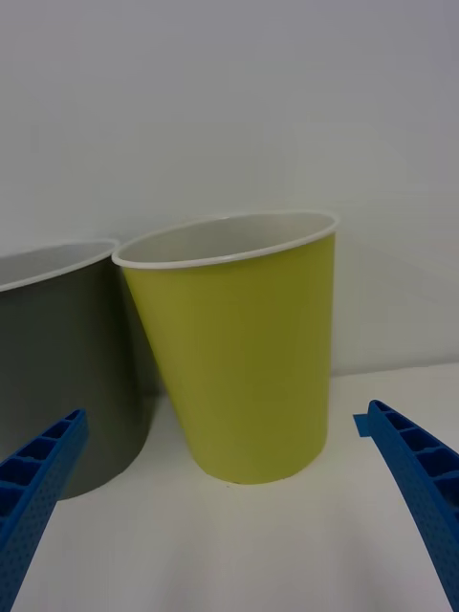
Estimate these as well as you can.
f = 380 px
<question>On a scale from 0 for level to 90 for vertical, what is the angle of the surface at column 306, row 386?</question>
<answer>84°.</answer>
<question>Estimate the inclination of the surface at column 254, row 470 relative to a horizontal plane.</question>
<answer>86°.</answer>
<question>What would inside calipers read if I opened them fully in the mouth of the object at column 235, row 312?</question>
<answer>18 centimetres.</answer>
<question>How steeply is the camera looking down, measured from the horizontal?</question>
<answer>20°.</answer>
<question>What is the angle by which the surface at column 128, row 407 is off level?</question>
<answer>86°.</answer>
